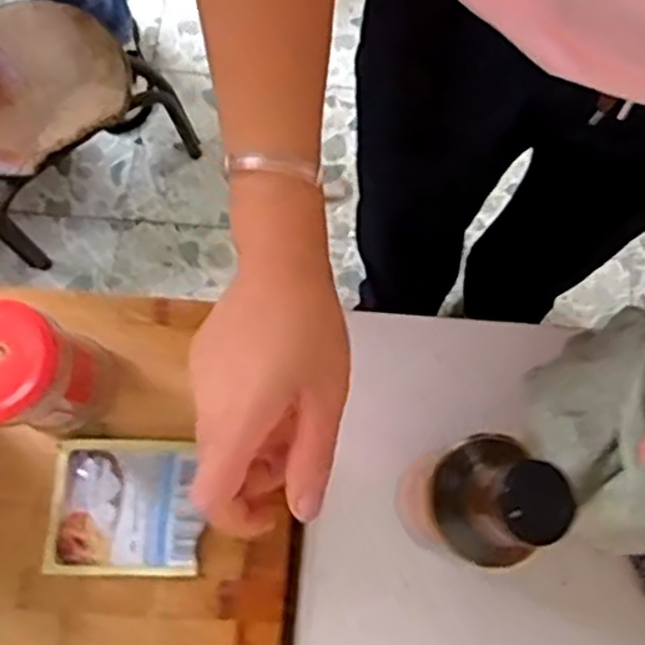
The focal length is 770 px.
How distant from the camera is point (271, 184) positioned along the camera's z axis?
0.350 meters

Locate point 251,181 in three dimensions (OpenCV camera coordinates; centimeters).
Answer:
(-3.2, -6.5, 35.1)

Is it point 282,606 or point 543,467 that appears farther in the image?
point 282,606

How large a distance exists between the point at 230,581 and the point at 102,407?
0.471 ft

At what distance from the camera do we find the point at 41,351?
0.433 meters

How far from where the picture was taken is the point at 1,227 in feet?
4.060

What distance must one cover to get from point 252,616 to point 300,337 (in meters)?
0.251

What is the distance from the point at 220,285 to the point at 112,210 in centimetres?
24.2

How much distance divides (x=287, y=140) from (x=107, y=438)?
28.3cm

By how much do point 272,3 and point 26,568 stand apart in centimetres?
40.6

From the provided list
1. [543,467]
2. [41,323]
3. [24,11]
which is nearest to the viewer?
[543,467]

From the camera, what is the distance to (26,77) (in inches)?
44.61

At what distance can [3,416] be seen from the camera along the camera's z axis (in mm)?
429

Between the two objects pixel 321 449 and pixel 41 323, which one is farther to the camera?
pixel 41 323

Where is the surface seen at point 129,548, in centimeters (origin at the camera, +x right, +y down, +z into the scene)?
(-12.3, 14.2, 53.6)

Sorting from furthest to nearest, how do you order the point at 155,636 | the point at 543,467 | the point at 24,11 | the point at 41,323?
1. the point at 24,11
2. the point at 155,636
3. the point at 41,323
4. the point at 543,467

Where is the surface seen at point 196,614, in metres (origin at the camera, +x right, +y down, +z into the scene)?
(-0.079, 0.183, 0.535)

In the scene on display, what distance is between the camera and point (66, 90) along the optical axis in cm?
112.7

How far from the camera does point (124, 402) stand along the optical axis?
55.5 centimetres

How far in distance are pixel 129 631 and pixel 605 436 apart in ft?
1.067

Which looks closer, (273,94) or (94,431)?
(273,94)

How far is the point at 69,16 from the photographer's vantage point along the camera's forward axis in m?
1.142

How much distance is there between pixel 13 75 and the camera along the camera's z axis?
1134mm
